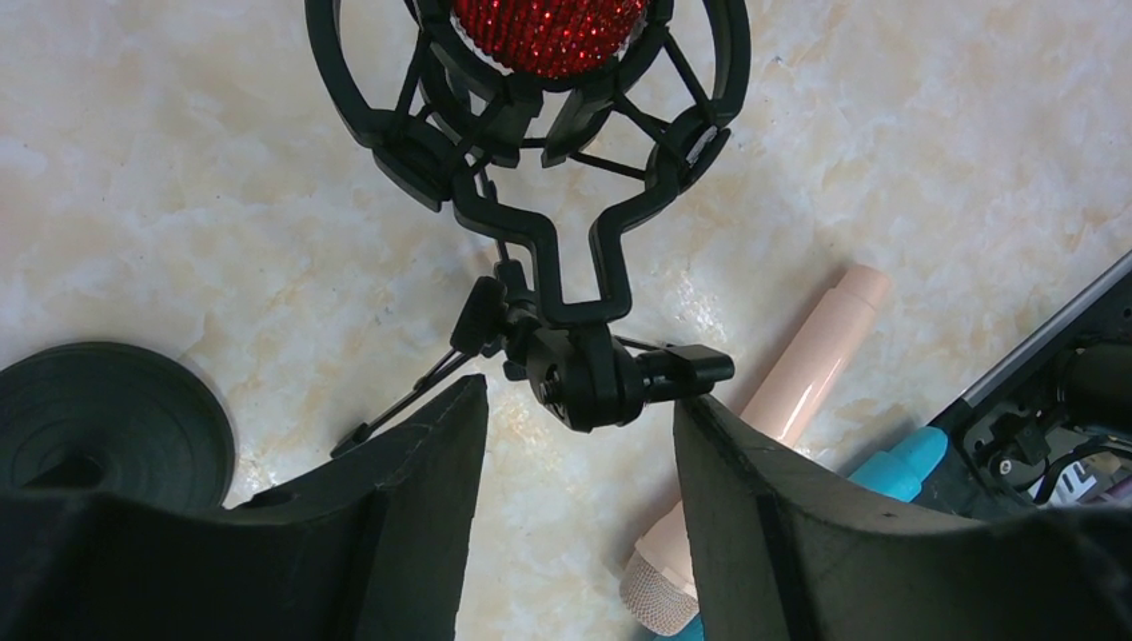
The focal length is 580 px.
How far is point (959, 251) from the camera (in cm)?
36.4
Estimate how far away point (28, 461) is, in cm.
25.0
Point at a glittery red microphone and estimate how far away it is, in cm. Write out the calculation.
Location: (551, 39)
Endpoints: (471, 39), (626, 39)
Size in the image = 626 - 471 = 155 px
True size ≈ 2.9 cm
Distance from the camera = focal length · true size / size in the image = 580 · 2.9 / 155 = 10.9 cm
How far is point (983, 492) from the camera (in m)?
0.387
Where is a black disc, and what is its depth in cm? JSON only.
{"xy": [107, 407], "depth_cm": 25.5}
